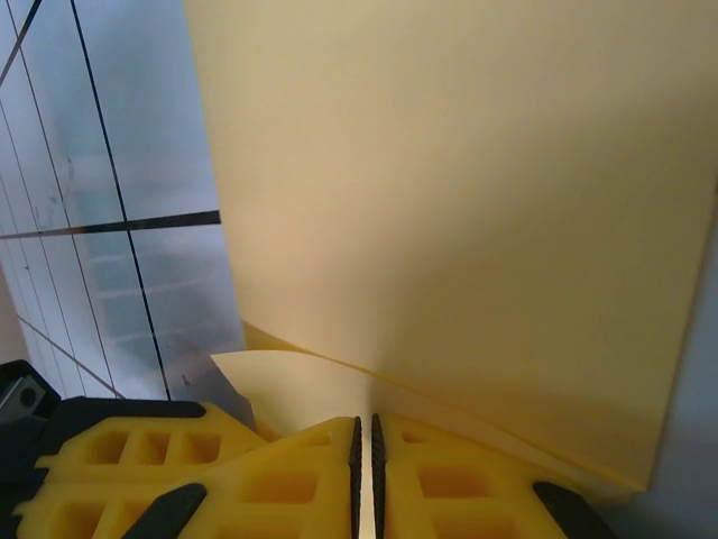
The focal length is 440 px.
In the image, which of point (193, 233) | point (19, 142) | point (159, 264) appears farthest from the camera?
point (19, 142)

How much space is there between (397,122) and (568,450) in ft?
0.186

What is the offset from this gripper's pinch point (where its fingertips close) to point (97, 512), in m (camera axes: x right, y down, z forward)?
(-0.061, 0.019, 0.006)

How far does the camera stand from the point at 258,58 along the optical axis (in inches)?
3.65

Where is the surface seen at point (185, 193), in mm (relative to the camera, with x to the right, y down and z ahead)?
(-52, -24, 134)

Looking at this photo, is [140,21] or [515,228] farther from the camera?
[140,21]

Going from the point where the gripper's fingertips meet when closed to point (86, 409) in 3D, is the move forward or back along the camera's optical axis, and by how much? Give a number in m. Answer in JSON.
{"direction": "forward", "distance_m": 0.028}

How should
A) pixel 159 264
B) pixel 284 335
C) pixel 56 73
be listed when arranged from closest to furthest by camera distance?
1. pixel 284 335
2. pixel 159 264
3. pixel 56 73

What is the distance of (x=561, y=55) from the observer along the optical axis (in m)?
0.053

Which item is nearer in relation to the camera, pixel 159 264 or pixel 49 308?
pixel 159 264

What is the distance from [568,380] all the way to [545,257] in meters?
0.018

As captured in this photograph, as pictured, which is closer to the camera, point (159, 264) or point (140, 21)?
point (140, 21)

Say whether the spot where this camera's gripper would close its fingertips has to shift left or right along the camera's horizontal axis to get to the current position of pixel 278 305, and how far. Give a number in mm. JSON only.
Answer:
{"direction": "left", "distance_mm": 22}

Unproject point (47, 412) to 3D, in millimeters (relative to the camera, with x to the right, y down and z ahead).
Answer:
(-105, 47, 148)

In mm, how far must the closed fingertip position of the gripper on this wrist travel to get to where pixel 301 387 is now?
25

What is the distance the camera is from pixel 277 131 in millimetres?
94

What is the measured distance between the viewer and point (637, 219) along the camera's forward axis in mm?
51

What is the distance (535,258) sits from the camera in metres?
0.061

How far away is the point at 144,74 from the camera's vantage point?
5.28 inches

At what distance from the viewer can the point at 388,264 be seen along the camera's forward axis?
81 mm

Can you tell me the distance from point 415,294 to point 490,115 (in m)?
0.032

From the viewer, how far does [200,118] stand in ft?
0.381

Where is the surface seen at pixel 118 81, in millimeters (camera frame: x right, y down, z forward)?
(-82, -66, 149)

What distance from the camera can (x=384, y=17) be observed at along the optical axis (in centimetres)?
6.9

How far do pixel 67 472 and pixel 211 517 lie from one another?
0.073 m

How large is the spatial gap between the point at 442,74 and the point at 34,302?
49.7cm

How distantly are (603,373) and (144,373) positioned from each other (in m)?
0.208
